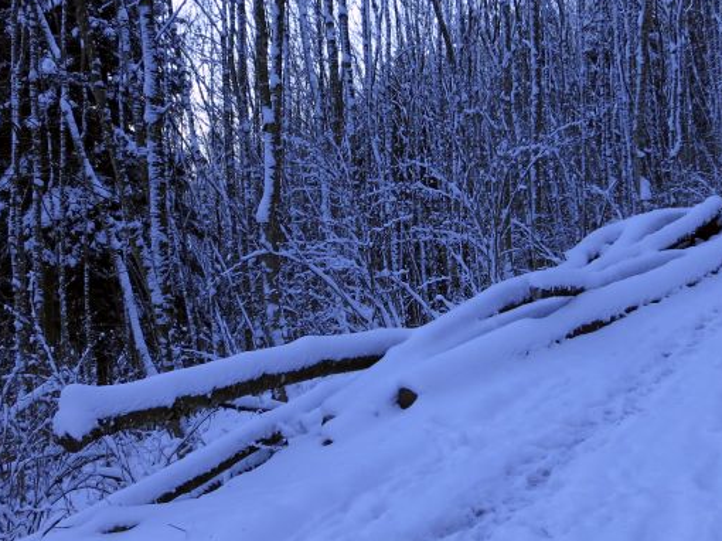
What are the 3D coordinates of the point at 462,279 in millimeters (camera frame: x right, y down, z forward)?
(1374, 105, 8710)

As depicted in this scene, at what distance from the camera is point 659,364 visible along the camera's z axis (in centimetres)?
465

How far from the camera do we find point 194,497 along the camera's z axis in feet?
12.1

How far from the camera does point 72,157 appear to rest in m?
9.89

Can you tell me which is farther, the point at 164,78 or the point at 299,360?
the point at 164,78

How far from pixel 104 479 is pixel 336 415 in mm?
1712

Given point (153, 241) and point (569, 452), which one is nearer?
point (569, 452)

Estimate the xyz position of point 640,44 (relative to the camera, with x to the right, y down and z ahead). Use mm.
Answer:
(4657, -3755, 10402)

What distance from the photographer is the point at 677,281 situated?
6671mm

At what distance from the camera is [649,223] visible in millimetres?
7795

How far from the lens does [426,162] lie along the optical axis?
9.16 m

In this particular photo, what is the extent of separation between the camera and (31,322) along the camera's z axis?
799 centimetres

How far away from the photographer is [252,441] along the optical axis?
3927 mm

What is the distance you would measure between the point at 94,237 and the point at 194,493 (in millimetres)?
6678

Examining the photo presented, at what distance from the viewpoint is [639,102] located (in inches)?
398

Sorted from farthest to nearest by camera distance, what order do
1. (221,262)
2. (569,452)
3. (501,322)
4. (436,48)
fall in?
(436,48)
(221,262)
(501,322)
(569,452)

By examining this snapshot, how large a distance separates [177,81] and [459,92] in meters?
4.65

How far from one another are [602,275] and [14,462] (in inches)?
191

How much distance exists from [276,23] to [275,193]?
192 centimetres

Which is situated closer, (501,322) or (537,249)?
(501,322)

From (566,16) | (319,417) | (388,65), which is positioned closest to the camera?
(319,417)

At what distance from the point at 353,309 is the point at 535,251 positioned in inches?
142

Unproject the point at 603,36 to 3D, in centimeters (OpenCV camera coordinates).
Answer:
(643, -619, 1662)
